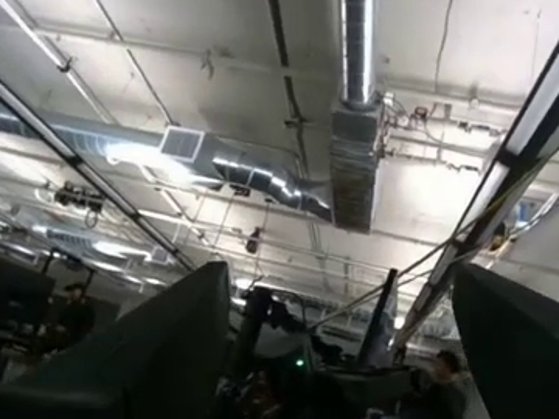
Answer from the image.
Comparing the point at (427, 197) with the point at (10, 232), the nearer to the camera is the point at (427, 197).
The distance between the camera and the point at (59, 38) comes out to 3.02 m.
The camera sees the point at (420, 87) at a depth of 2.54 m.
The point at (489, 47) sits 2.20 m from the camera.
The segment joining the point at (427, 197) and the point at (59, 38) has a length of 2.58 m.
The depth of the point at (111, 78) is 3.31 m.
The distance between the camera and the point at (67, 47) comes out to 3.12 m.
